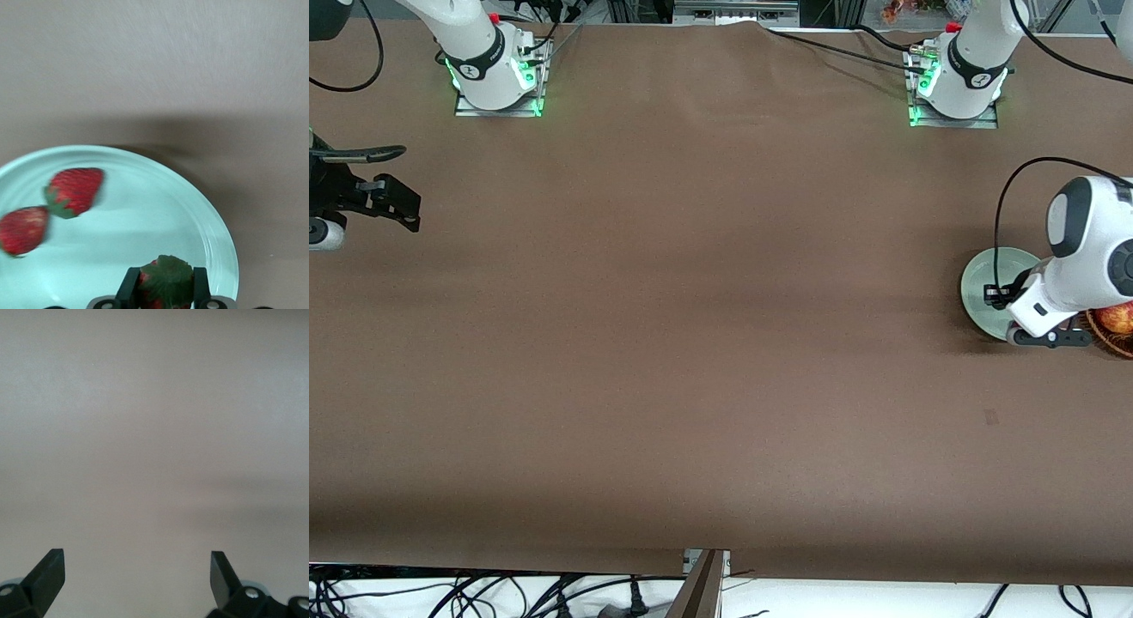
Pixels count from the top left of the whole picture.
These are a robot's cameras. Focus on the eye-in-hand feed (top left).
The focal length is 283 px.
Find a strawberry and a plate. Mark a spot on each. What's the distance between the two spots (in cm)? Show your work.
Strawberry: at (165, 289), depth ≈ 13.6 cm
Plate: at (196, 217), depth ≈ 20.1 cm
Offset in the image plane ≈ 3.1 cm
Depth offset = 20.1 - 13.6 = 6.5 cm
Straight-line distance = √(offset in the image plane² + depth offset²) = √(3.1² + 6.5²) = 7.2 cm
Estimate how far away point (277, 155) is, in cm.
19.6
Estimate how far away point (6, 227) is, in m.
0.183
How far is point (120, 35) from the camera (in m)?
0.174
